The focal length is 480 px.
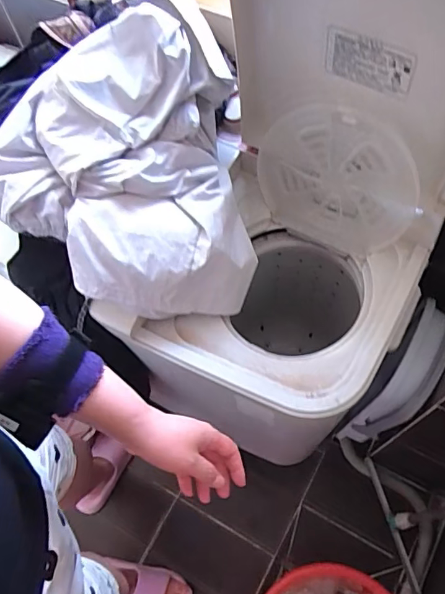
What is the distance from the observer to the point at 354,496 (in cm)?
126.2

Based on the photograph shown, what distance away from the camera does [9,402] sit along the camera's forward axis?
439 mm

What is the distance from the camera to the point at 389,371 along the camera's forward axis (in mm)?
969

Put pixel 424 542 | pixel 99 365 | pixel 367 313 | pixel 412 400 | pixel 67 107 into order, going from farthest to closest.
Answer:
1. pixel 424 542
2. pixel 412 400
3. pixel 367 313
4. pixel 67 107
5. pixel 99 365

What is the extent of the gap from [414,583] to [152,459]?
1.028 meters

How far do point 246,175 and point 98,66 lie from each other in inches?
10.71

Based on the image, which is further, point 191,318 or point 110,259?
point 191,318

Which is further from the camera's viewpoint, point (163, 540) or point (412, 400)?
point (163, 540)

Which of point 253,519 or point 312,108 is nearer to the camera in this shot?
point 312,108

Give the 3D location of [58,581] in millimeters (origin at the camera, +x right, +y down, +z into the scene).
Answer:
(-163, 284, 472)

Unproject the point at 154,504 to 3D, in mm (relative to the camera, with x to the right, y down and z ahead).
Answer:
(-190, 577, 1320)

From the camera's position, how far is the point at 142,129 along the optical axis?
608 millimetres

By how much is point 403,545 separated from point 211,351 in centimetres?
86.9

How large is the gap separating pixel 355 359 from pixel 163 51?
0.445 m

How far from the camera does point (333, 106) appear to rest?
58.6 cm

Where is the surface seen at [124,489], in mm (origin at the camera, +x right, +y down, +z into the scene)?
(-277, 544, 1345)

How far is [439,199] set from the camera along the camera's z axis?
626 mm

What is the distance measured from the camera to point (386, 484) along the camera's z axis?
126.1cm

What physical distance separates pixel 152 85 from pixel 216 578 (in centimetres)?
114.5

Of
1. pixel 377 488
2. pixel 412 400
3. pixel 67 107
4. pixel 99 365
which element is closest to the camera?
pixel 99 365

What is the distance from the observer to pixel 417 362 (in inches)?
36.92

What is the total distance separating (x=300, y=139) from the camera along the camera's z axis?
0.642 m

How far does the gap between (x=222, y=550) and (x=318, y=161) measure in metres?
1.041
